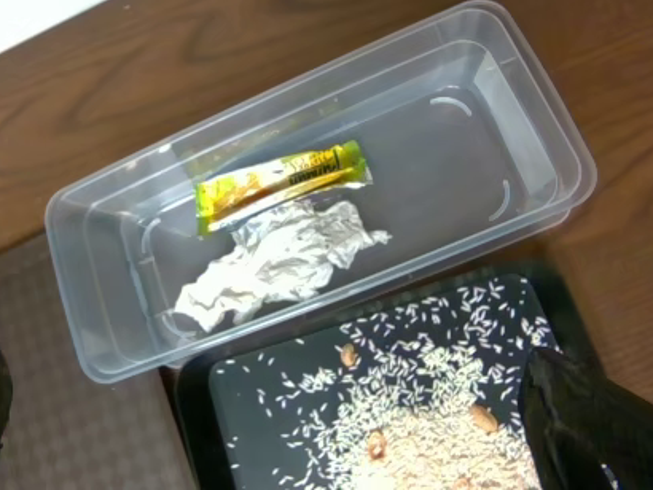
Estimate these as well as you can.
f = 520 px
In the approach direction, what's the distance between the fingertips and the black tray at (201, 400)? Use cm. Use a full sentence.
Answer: The fingertips would draw even with the black tray after a forward move of 22.9 cm.
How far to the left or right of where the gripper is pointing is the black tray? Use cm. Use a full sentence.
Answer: The left/right gap between the gripper fingers and the black tray measures 4.6 cm to the left.
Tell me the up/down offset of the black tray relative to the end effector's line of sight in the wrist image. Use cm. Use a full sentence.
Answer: In the end effector's frame, the black tray's up/down displacement from the approach line is 23.6 cm down.
